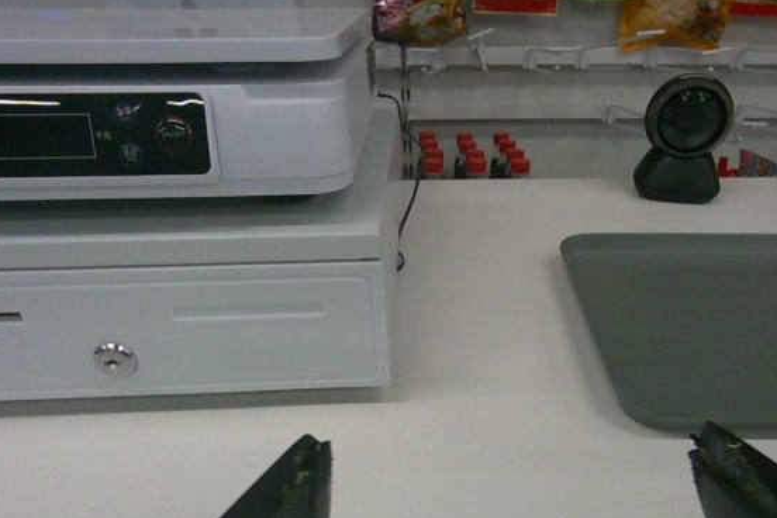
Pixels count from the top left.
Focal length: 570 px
The axial distance from the jaws to the key lock is 18.6 centimeters.
Measured against the claw, the key lock lies left.
